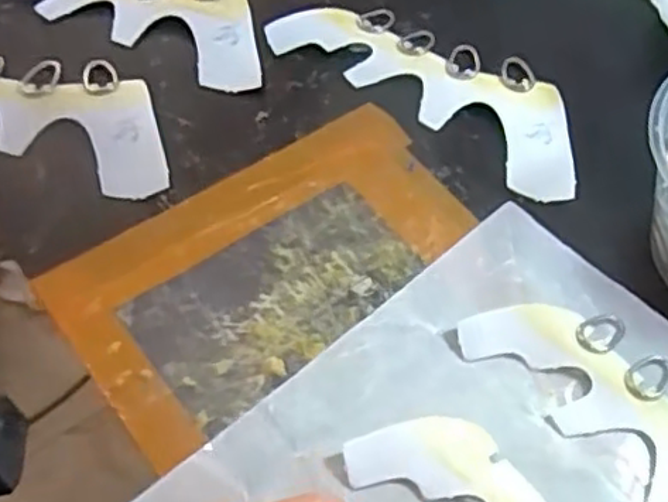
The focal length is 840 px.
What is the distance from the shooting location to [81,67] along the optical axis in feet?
1.802

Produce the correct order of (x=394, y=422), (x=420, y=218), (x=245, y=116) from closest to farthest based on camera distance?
(x=394, y=422), (x=420, y=218), (x=245, y=116)

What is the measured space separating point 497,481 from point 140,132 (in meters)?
0.286

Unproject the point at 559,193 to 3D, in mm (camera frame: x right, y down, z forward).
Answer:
(128, -33, 466)

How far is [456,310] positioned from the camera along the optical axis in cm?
42.5

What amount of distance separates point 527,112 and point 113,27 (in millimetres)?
277

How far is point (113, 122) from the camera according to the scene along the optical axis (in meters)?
0.512

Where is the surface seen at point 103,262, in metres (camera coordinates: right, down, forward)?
(-0.121, 0.006, 0.459)

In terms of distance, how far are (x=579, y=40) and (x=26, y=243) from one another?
0.373m

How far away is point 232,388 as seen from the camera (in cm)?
40.4

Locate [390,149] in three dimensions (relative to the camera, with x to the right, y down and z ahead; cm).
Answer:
(3.4, -6.0, 50.0)

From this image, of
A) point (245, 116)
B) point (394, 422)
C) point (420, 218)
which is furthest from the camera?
point (245, 116)

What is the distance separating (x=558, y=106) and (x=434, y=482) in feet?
0.843

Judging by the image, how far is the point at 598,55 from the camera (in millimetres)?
553

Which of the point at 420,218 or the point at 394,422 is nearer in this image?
the point at 394,422

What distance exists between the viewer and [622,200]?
1.554 feet

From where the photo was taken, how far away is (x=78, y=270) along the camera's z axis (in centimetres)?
45.4

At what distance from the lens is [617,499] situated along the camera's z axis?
1.195 ft

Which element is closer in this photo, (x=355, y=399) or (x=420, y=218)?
(x=355, y=399)

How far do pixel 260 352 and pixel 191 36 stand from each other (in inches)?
9.73

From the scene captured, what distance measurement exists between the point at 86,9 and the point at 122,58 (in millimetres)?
60

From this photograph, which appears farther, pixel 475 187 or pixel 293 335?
pixel 475 187

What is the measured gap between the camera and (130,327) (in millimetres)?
431
